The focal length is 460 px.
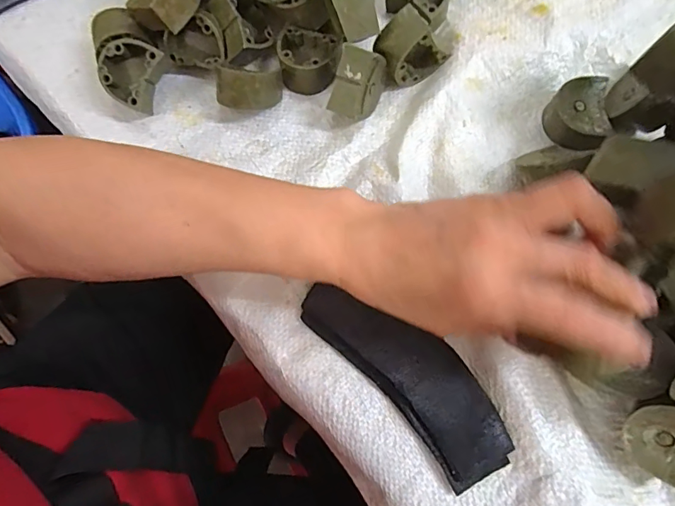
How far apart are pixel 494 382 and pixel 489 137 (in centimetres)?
16.7

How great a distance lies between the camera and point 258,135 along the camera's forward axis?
0.342 meters

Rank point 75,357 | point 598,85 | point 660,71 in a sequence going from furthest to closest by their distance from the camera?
point 75,357
point 598,85
point 660,71

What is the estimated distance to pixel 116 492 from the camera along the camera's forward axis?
0.947 feet

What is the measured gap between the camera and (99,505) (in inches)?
10.89

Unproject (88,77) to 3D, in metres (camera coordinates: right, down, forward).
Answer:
(-0.193, -0.136, 0.357)

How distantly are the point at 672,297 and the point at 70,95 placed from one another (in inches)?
16.75

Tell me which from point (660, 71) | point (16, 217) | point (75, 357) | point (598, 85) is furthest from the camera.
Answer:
point (75, 357)

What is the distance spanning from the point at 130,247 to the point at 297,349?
0.394ft

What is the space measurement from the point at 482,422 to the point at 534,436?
0.029 meters

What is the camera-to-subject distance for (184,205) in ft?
0.725

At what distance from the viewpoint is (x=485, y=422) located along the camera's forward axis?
0.870ft

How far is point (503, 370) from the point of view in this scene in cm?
27.5

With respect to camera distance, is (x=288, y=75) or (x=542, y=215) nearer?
(x=542, y=215)

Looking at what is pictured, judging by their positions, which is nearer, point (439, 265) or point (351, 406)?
point (439, 265)

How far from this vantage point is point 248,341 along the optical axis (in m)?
0.305

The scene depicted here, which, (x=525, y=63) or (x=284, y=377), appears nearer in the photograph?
(x=284, y=377)

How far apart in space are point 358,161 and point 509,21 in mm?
159

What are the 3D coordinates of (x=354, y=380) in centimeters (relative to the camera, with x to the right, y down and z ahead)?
(1.0, 7.9, 28.5)

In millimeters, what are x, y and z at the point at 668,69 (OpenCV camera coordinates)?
(182, -101, 253)

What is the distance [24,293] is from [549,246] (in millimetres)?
438

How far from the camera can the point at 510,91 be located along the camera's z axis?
13.20 inches

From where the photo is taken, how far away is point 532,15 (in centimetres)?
34.6
